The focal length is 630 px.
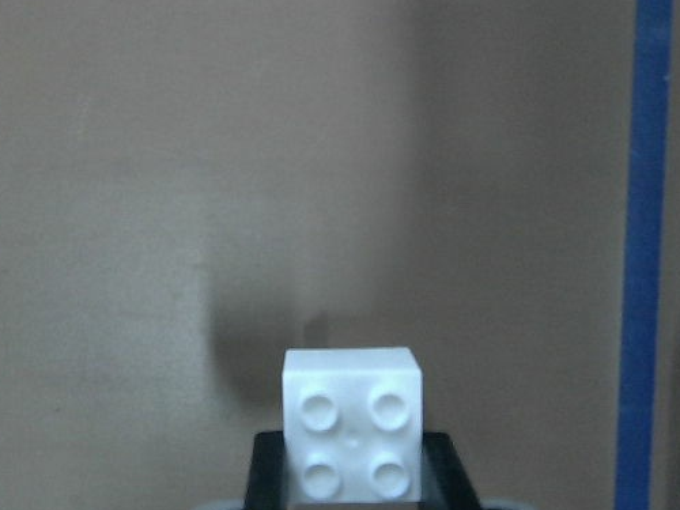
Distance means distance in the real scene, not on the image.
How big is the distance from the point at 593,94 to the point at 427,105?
45 mm

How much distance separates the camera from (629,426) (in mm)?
185

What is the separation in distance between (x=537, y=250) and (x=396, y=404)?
6.6cm

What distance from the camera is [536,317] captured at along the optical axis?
18.0cm

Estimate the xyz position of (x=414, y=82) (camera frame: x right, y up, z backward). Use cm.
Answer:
(2.0, 4.7, -17.1)

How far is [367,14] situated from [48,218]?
10.4 centimetres

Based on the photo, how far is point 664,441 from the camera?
185mm

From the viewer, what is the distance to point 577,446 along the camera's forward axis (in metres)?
0.185

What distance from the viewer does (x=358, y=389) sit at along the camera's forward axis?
0.460 ft

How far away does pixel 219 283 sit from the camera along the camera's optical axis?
0.176m

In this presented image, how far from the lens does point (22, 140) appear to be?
16.9 cm

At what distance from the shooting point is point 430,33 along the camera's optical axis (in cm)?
17.0

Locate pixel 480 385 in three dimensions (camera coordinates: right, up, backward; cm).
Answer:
(4.0, -3.7, -18.2)

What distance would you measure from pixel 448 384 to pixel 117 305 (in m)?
0.096

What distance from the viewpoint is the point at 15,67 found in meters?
0.167

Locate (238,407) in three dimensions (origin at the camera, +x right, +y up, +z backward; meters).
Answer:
(-0.029, -0.044, -0.181)

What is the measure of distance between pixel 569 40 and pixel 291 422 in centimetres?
12.3

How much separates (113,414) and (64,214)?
59 millimetres
